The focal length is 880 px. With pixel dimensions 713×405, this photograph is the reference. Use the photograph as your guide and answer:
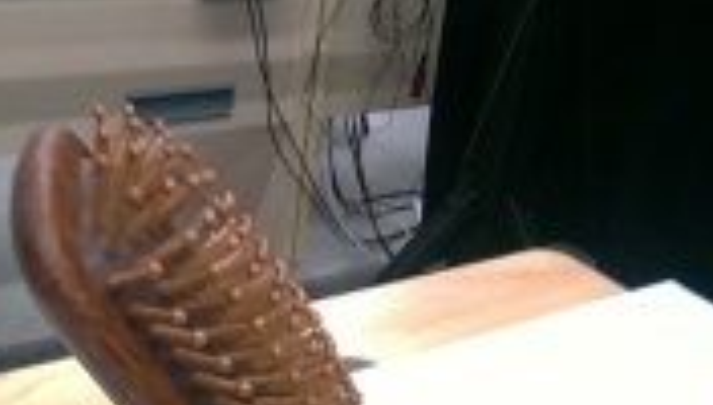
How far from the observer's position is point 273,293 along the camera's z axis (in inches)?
7.37

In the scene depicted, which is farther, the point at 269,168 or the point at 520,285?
the point at 269,168

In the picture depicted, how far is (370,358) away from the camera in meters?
0.51

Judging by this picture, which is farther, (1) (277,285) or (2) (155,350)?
(1) (277,285)

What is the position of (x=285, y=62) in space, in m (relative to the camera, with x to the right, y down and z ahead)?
(-0.135, -0.256, 1.616)

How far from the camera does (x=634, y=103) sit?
61.58 inches

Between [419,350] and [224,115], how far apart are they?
1.13m

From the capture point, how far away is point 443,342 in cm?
54.0

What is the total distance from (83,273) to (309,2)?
4.866 feet

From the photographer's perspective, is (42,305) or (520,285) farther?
(520,285)

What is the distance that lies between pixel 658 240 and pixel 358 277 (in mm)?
562

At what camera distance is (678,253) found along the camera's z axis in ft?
5.11

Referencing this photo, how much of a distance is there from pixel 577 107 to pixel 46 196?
4.726 feet

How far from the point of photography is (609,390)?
0.50 meters

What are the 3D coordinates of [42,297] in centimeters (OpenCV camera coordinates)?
(-5.6, 1.7, 15.1)

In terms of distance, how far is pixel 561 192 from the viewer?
1611 millimetres

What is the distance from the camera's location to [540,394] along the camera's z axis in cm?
48.5

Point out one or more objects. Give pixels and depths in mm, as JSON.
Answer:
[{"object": "hairbrush", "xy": [204, 342], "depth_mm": 170}]
